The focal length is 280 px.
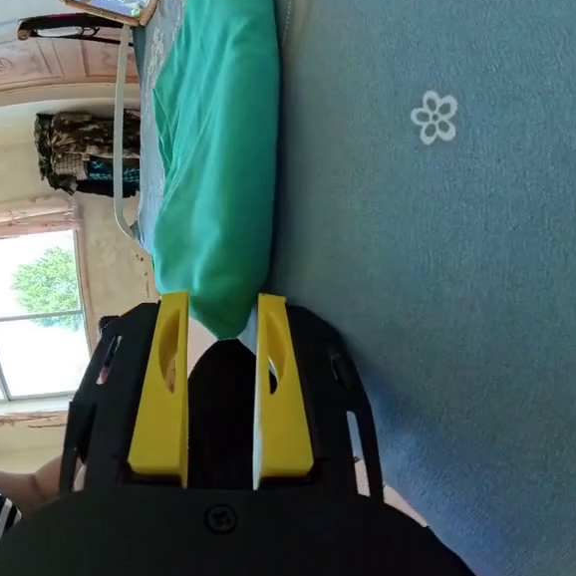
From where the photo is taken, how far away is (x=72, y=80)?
110.5cm

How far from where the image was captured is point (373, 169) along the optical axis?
0.104 meters

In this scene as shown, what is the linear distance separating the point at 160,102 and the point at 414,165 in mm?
370

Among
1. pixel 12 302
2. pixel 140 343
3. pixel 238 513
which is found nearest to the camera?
pixel 238 513

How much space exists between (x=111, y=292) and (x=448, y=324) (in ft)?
10.531

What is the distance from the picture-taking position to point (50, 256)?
221.3 centimetres

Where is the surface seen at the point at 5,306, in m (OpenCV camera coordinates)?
(-3.141, 0.169, 2.054)

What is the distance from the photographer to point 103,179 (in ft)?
6.298

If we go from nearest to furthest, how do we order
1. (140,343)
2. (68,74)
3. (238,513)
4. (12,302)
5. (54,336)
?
(238,513)
(140,343)
(68,74)
(12,302)
(54,336)

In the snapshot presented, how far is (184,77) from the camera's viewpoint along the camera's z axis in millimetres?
249

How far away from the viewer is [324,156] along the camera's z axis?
0.412 feet

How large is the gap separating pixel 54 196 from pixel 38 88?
4.026ft

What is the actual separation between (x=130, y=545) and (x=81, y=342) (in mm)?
3631

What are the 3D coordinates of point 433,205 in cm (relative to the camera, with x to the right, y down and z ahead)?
(4.9, -2.7, 8.6)

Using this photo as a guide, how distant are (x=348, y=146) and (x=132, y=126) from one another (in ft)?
7.027

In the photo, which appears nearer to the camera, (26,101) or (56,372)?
(26,101)

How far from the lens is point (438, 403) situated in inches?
3.29

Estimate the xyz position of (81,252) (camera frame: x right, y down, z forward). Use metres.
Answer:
(-2.082, -0.397, 2.310)

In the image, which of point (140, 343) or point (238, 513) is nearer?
point (238, 513)

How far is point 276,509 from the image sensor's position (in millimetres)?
44

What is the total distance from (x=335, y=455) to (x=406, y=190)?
0.284 ft

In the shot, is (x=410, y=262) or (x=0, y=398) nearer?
(x=410, y=262)

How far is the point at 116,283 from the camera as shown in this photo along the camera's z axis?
262.2cm
